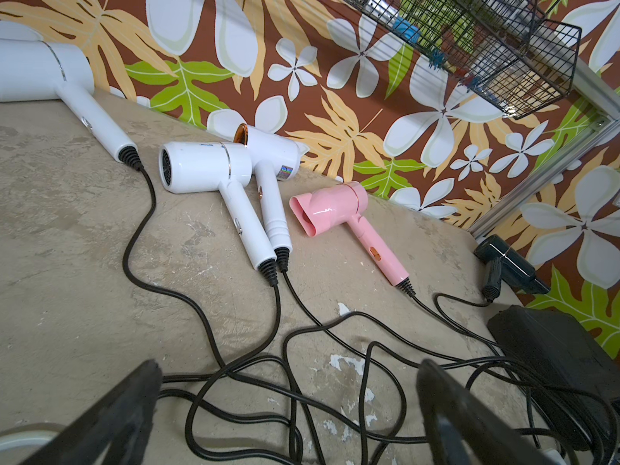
**Question:** Between the round-ended white dryer @ (x=208, y=167) and the gold-rimmed white dryer @ (x=272, y=148), which sits farther from the robot's fingertips?
**Answer:** The gold-rimmed white dryer

**Question:** Where is the round-ended white dryer @ (x=208, y=167) relative to the pink dryer @ (x=332, y=205) in the image, left or right?
**Answer:** Left

